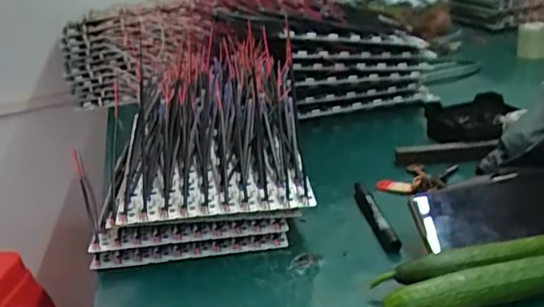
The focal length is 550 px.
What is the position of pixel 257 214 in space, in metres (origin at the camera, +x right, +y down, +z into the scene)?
(-0.015, 0.061, 0.546)

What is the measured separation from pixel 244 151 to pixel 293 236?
0.383ft

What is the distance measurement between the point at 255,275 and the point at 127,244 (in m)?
0.132

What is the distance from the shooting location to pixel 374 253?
1.745 ft

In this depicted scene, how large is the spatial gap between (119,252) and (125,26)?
618 mm

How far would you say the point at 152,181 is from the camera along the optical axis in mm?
571

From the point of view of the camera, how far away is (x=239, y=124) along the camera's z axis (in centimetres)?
66.6

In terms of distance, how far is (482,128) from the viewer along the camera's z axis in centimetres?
72.1

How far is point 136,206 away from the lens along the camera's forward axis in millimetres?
544

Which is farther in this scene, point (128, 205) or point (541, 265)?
point (128, 205)

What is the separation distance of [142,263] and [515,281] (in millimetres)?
341

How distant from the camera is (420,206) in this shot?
521 mm

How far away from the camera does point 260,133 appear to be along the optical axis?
24.97 inches

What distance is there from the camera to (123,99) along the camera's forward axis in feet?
3.452

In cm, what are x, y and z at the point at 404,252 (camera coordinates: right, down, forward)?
(12.6, 9.4, 51.9)

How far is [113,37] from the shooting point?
3.563 ft

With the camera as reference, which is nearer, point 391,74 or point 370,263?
point 370,263

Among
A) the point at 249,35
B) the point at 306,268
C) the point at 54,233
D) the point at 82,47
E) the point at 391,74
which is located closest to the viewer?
the point at 306,268

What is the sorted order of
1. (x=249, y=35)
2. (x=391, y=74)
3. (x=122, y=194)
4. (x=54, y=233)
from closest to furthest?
(x=122, y=194) → (x=249, y=35) → (x=391, y=74) → (x=54, y=233)

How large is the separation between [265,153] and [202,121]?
91mm

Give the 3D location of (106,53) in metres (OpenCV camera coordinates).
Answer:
(-0.325, -0.196, 1.071)

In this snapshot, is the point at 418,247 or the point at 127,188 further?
the point at 127,188
